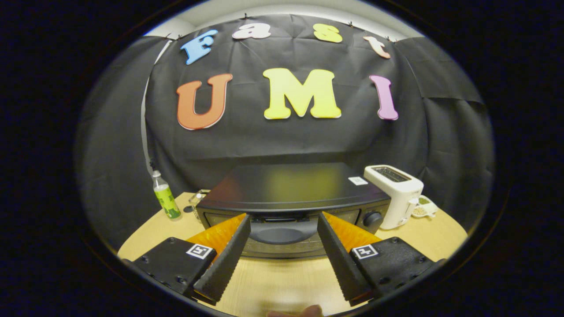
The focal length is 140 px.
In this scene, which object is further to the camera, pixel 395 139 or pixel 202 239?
pixel 395 139

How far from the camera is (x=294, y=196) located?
0.222 metres

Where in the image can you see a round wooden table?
(282,281)

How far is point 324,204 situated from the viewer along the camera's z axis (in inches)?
7.61

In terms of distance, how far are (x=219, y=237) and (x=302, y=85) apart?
680 millimetres

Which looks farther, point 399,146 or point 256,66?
point 399,146

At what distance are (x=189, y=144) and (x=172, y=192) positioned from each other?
34.3 cm

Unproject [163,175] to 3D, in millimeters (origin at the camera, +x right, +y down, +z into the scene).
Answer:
(-686, 68, 590)

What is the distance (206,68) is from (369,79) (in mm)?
877

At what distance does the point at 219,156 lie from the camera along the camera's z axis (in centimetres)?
56.7

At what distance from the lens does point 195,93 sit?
0.515 m

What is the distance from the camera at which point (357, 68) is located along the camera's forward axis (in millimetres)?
550

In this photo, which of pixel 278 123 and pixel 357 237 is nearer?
pixel 357 237

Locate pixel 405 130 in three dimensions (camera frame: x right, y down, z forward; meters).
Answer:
(0.717, -0.237, 0.615)

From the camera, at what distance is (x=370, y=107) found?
57.6 cm

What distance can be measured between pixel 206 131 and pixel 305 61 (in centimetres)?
61.8

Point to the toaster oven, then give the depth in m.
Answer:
(287, 185), 0.264 m

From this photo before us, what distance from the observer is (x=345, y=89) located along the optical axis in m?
0.570

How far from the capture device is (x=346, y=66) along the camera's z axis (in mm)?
550
